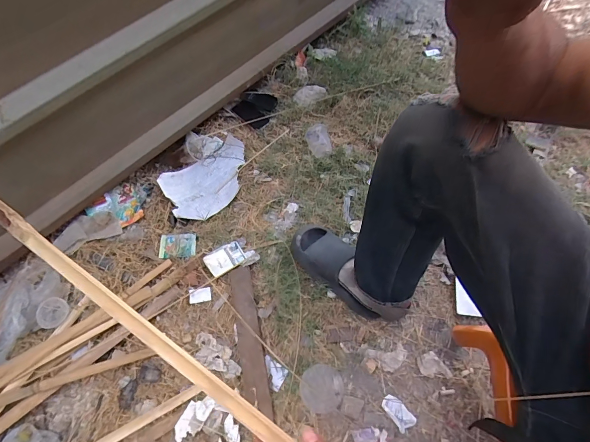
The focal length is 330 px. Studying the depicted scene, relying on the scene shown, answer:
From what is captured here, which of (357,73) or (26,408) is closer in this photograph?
(26,408)

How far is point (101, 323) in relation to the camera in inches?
30.20

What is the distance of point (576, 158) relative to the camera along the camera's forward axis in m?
0.931

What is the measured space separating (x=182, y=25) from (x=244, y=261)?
0.626 m

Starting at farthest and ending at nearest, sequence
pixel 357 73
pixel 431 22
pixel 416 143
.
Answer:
pixel 431 22 → pixel 357 73 → pixel 416 143

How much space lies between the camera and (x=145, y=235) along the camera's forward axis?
89.6cm

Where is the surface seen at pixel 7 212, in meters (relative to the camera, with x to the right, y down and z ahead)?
(-0.310, -0.009, 0.356)

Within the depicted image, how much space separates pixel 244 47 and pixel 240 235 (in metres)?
0.617

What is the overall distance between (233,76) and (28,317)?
0.827 meters

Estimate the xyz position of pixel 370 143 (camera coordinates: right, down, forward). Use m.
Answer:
(0.221, -0.226, 0.969)

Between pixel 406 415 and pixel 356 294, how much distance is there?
10.35 inches

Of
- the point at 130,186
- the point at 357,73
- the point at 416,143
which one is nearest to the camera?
the point at 416,143

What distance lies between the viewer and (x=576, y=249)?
385mm

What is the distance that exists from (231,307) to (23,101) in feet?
2.020

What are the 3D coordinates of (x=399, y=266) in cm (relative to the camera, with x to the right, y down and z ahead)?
(18.3, 7.9, 58.3)

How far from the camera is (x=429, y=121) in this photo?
36.9cm

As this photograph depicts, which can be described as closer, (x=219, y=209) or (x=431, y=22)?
(x=219, y=209)

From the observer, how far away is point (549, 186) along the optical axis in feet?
1.266

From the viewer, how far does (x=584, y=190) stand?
0.900 m

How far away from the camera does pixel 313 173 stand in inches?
37.09

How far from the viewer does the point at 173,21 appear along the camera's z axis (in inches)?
31.90

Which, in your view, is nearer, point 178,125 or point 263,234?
point 263,234

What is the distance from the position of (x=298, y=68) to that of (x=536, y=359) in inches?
40.08
